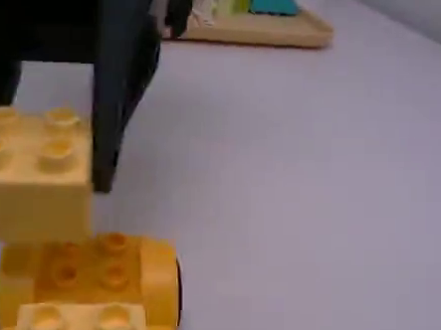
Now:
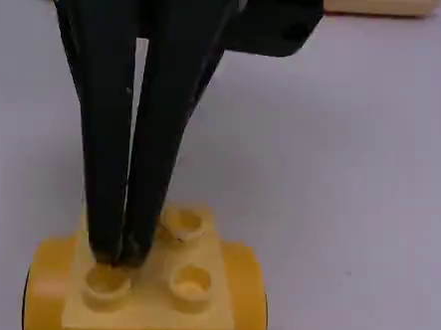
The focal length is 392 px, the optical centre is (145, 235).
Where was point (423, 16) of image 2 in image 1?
[320, 47]
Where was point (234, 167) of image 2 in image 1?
[140, 174]
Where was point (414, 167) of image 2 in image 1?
[287, 169]
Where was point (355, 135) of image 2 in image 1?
[245, 146]
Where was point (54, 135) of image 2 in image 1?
out of view
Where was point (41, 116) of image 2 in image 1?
out of view
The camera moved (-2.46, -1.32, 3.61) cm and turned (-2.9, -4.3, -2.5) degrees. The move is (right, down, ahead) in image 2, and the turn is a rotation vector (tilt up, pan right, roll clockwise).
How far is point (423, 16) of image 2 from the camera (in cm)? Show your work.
In image 1: (320, 47)
Lens distortion: small
With the camera's turn undone = (320, 47) rotated by (2.9, 4.3, 2.5) degrees = (371, 23)
Disparity in x = 371 - 423 = -52 px
Pixels from centre = 371 - 145 = 226 px
Depth = (focal length * move right - pixels from centre * move ahead) / disparity = (392 * (-2.46) - 226 * 3.61) / (-52) = (-964.32 - 815.86) / (-52) = -1780.18 / (-52) = 34.2 cm
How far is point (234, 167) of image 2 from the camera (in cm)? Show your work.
In image 1: (140, 174)
Lens distortion: small
With the camera's turn undone = (140, 174) rotated by (2.9, 4.3, 2.5) degrees = (173, 154)
Disparity in x = 173 - 234 = -61 px
Pixels from centre = 173 - 145 = 28 px
Depth = (focal length * move right - pixels from centre * move ahead) / disparity = (392 * (-2.46) - 28 * 3.61) / (-61) = (-964.32 - 101.08) / (-61) = -1065.4 / (-61) = 17.5 cm
